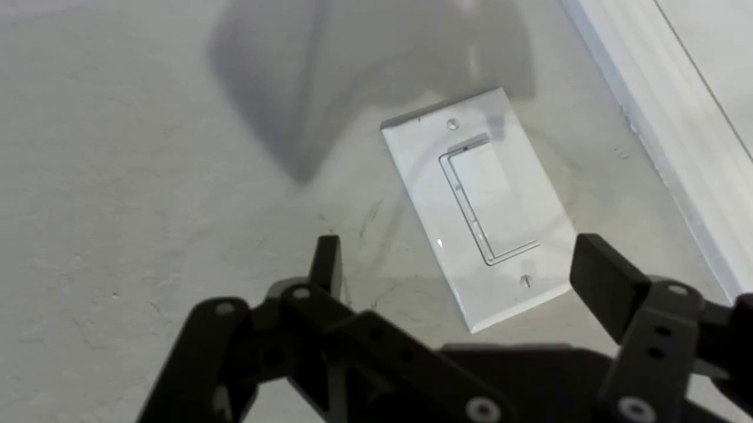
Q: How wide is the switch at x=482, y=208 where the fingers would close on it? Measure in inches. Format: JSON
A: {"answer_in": 3.1}
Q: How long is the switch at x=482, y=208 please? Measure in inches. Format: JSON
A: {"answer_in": 4.9}
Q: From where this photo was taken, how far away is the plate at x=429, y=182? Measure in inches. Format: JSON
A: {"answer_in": 9.2}
